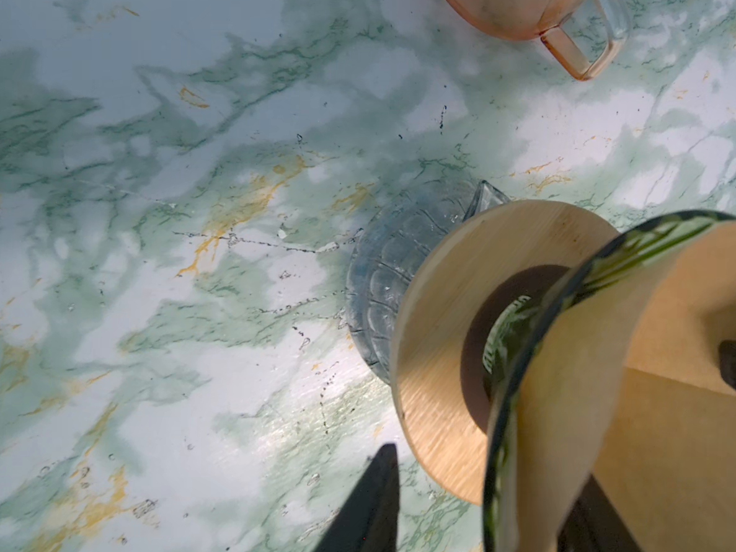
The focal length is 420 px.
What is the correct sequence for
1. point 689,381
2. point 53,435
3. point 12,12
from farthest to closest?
point 53,435 > point 12,12 > point 689,381

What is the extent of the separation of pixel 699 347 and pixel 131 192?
0.755ft

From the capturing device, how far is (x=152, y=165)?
0.213 metres

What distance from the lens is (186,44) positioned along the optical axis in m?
0.204

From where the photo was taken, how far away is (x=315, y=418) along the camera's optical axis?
0.246m

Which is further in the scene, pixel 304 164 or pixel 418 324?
pixel 304 164

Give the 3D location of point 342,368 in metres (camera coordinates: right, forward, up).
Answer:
(-0.010, 0.242, -0.045)

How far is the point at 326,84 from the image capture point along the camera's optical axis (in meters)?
0.212

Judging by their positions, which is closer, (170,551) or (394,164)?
(394,164)

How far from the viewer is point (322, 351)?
239 mm

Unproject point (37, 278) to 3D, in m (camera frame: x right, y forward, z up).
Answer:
(-0.132, 0.218, 0.002)

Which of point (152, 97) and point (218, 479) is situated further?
point (218, 479)

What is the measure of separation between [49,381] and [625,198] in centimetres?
31.5

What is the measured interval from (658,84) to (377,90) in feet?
0.622

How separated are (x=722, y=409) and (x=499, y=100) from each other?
0.588ft

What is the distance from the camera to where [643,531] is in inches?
4.08

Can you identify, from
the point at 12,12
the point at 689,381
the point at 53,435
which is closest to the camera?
the point at 689,381

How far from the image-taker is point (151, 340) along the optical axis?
228mm

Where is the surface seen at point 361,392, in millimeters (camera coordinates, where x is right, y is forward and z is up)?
(1, 246, -59)

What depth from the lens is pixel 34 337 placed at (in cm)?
22.3

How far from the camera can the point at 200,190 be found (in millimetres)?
217

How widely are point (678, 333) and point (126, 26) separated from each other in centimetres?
24.1
